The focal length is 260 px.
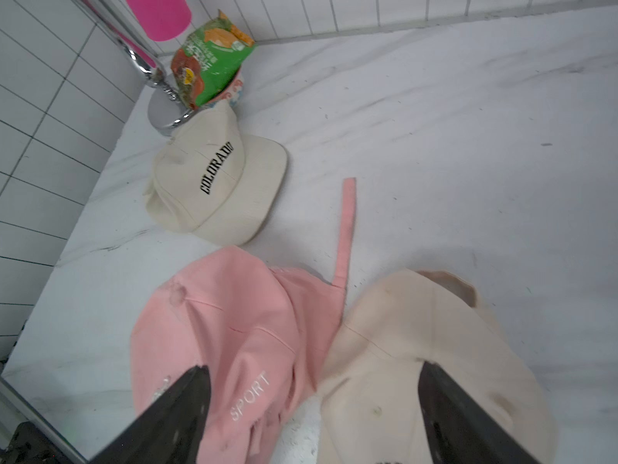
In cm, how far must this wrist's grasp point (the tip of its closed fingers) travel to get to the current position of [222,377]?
16.0

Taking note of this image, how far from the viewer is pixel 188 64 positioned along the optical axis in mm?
437

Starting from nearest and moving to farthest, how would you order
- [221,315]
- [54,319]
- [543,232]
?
[221,315], [543,232], [54,319]

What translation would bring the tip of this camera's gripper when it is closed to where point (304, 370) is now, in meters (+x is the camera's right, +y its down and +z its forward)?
(-0.007, 0.082, 0.172)

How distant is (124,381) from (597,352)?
1.811 feet

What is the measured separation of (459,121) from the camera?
0.334 meters

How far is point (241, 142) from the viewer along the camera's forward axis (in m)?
0.432

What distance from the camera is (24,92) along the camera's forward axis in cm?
50.5

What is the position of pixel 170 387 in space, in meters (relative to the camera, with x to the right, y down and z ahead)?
(-0.043, 0.045, 0.082)

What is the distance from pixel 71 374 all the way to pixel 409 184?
576 millimetres

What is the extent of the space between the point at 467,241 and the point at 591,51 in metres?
0.268

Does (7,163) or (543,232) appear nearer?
(543,232)

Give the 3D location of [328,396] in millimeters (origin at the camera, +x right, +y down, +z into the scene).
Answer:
(17, 135, 228)

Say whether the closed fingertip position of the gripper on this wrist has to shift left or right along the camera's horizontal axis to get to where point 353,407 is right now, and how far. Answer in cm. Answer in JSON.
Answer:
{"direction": "right", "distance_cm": 3.4}

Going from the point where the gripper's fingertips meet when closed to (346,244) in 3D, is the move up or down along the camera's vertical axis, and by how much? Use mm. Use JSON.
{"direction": "up", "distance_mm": 35}

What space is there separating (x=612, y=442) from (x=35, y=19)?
981 millimetres

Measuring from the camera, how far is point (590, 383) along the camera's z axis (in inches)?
8.58

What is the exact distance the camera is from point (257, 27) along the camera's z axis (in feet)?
1.728

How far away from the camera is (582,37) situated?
1.031 ft

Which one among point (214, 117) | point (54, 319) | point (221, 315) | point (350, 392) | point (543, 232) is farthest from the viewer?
point (54, 319)

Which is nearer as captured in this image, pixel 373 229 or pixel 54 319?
pixel 373 229

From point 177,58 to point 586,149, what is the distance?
1.938 feet

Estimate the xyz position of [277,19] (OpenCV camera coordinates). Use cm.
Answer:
(-5.9, -37.9, 49.9)

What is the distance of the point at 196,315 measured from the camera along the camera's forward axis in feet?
0.775

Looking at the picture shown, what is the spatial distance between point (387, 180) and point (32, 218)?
0.700 m

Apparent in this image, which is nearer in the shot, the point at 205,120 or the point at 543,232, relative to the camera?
the point at 543,232

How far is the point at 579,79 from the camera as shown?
299mm
